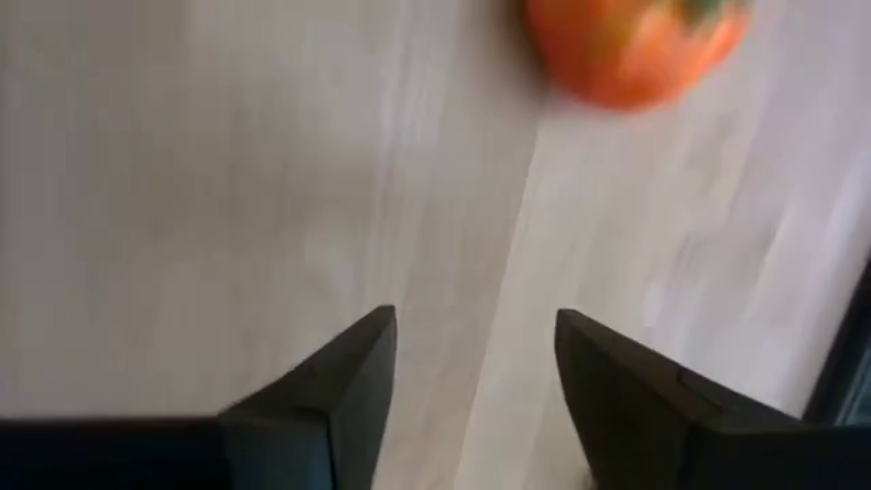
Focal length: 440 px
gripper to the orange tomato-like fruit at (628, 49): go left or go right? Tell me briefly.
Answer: Hmm, right.
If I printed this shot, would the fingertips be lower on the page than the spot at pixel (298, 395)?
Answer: No.
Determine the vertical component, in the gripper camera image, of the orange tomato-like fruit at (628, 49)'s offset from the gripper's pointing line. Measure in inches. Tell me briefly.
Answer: 2.6 inches up in the tool frame.
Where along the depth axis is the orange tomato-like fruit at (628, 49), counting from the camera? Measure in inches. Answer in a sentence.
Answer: It's roughly 5.6 inches from the lens.
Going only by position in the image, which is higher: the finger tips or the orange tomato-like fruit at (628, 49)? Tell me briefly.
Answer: The orange tomato-like fruit at (628, 49) is higher in the image.
